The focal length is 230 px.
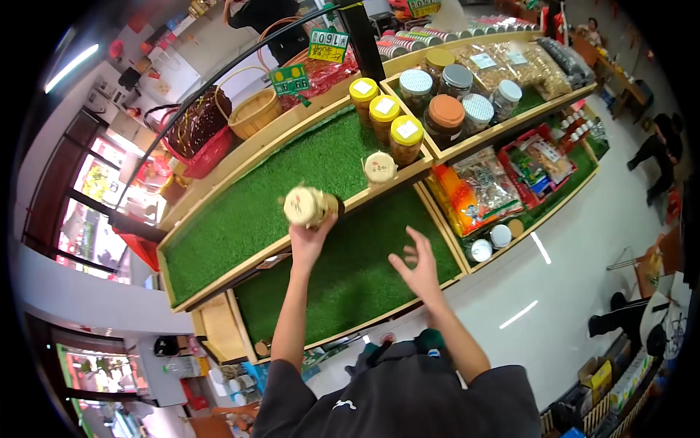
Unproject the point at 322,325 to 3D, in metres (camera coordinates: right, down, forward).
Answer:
(-0.167, 0.451, 0.984)

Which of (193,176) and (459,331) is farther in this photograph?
(193,176)

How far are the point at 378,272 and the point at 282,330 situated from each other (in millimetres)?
585

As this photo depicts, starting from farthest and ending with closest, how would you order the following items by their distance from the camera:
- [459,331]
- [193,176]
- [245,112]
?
[245,112] > [193,176] > [459,331]

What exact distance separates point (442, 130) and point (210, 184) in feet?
2.87

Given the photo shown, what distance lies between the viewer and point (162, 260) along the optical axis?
0.74m

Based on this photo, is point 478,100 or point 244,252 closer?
point 478,100

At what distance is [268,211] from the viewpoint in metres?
0.68

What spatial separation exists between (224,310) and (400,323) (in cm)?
130.7

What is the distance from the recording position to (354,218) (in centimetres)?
91.7

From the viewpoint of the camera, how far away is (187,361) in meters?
1.41

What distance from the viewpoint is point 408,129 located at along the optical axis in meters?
0.44

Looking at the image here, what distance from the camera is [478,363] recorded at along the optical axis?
0.36 meters

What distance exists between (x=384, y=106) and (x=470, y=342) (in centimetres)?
55.2

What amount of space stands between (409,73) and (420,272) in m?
0.56

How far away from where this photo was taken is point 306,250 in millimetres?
438

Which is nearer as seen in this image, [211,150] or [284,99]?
[211,150]

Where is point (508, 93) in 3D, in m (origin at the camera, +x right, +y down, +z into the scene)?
(0.412, -0.371, 0.419)

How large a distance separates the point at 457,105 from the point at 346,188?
39.5 centimetres

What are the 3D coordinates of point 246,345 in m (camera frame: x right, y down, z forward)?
(-0.589, 0.615, 0.968)

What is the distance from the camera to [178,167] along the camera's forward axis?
0.84m

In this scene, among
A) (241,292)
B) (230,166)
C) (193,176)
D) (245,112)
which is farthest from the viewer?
(241,292)

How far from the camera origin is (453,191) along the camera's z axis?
855 mm
